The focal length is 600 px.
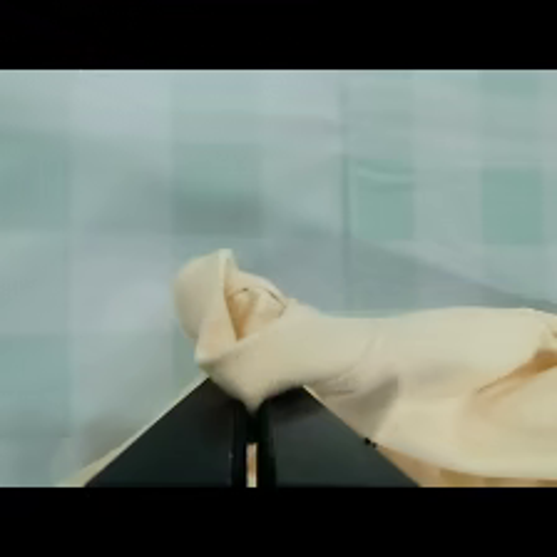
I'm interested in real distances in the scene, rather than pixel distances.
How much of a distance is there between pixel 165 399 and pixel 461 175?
7.08 inches

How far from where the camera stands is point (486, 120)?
0.304 metres

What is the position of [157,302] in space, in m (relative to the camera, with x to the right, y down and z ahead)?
(-0.041, 0.006, 0.241)

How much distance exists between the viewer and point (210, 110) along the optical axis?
10.03 inches

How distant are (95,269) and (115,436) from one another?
65mm

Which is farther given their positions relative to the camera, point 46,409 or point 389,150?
point 389,150

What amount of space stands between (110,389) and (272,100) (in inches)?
5.58

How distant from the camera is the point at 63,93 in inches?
9.23

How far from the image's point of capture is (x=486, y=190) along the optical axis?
30.1 centimetres

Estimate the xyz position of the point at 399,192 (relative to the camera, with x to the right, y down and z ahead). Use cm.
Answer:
(6.6, -4.5, 28.3)

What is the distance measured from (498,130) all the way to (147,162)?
0.182 metres

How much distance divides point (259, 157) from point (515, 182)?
0.140 meters

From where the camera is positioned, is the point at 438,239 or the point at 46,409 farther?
the point at 438,239

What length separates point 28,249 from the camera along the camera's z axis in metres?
0.226

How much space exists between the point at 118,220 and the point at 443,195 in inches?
6.19

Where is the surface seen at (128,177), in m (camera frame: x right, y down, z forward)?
(-0.053, -0.044, 0.240)

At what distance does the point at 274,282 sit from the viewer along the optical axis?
25.8 cm

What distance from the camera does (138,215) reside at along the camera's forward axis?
0.241 m

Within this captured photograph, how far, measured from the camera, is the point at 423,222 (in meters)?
0.287

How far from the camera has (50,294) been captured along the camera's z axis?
0.745 ft
